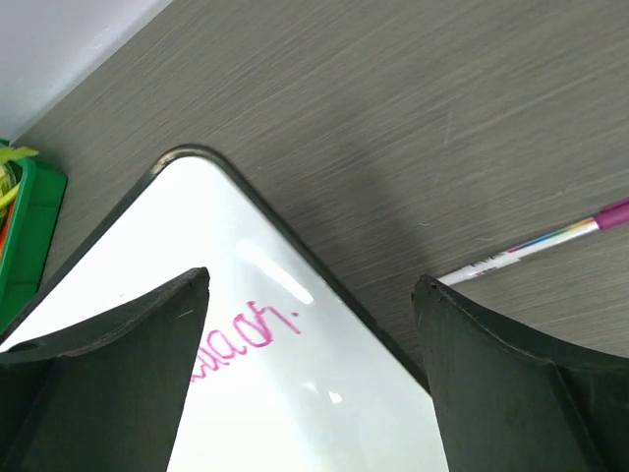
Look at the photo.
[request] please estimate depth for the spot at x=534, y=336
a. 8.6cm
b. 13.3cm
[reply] a.
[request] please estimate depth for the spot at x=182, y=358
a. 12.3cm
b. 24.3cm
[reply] a.
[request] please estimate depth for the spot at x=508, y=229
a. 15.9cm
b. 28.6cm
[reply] b.
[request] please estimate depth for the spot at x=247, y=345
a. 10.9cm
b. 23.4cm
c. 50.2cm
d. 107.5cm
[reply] b.
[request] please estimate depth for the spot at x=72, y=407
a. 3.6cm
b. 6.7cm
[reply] b.
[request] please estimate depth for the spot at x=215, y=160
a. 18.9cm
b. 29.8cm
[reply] a.
